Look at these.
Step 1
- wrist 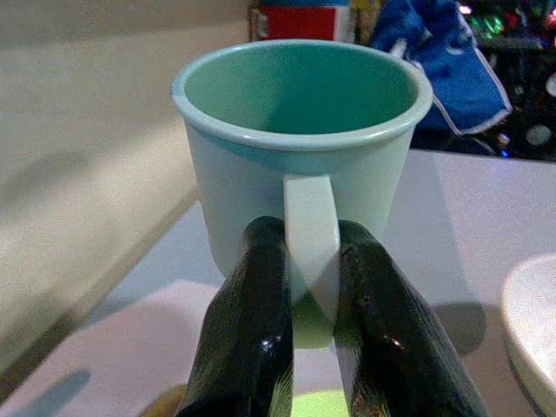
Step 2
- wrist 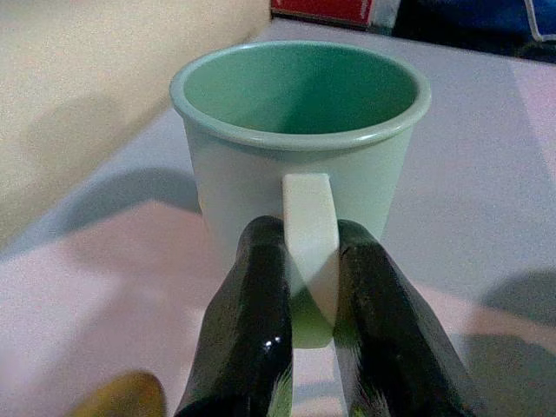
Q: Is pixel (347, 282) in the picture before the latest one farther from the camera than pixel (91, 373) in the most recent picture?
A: Nope
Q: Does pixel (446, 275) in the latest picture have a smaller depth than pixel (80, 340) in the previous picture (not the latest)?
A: Yep
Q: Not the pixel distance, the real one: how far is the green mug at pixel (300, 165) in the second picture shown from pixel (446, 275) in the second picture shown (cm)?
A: 12.8 cm
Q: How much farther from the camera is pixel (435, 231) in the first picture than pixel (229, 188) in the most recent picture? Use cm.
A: 26.6 cm
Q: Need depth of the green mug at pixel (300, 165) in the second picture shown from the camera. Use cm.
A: 9.0 cm
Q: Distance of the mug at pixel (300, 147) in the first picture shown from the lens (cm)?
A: 8.0 cm
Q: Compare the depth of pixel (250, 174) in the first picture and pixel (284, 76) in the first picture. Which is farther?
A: Pixel (284, 76) in the first picture
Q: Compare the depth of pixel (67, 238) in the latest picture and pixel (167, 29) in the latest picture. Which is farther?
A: Pixel (167, 29) in the latest picture
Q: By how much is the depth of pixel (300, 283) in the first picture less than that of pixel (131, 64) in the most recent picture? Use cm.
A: 20.9 cm
